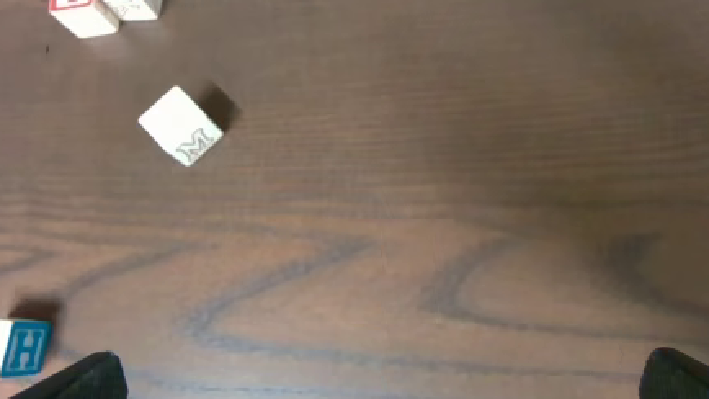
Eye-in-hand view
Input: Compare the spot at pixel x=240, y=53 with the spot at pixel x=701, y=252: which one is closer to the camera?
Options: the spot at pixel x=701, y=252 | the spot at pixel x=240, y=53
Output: the spot at pixel x=701, y=252
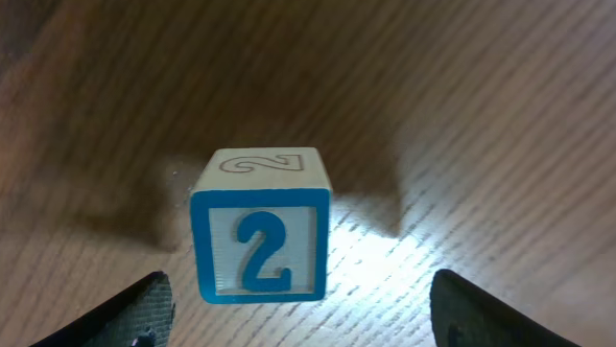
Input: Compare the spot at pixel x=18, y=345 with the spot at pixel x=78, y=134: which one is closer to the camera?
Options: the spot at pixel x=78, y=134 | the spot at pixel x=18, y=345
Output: the spot at pixel x=78, y=134
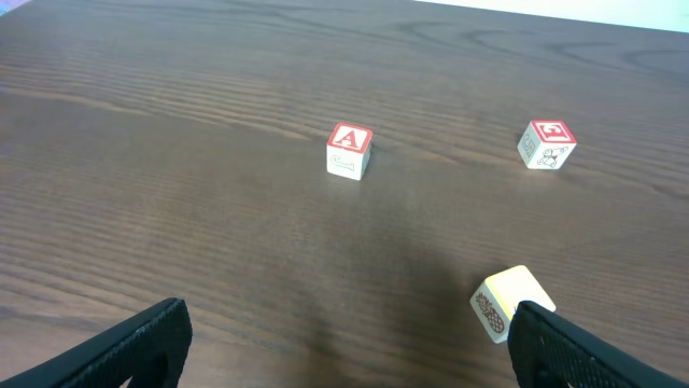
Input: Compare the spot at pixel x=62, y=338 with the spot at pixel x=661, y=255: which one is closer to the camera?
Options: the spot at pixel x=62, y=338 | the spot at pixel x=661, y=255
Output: the spot at pixel x=62, y=338
